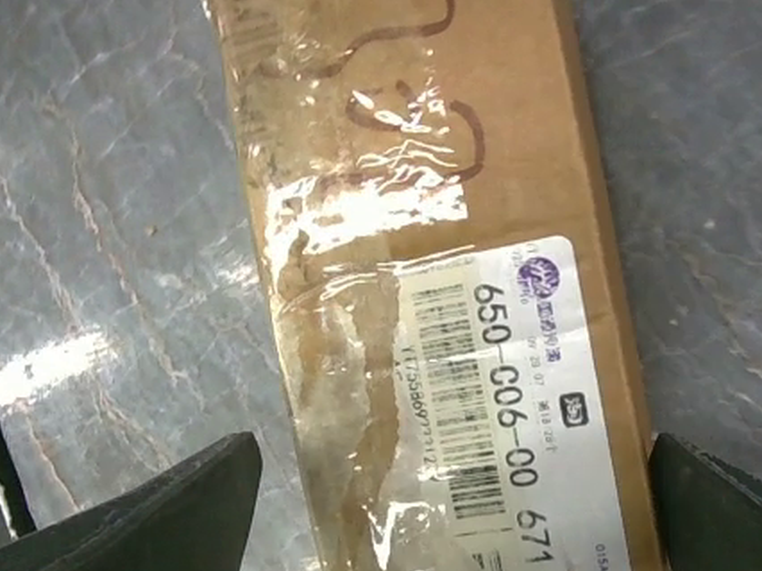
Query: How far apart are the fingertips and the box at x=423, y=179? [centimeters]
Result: 5.7 cm
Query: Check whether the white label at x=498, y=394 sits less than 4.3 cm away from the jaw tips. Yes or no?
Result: yes
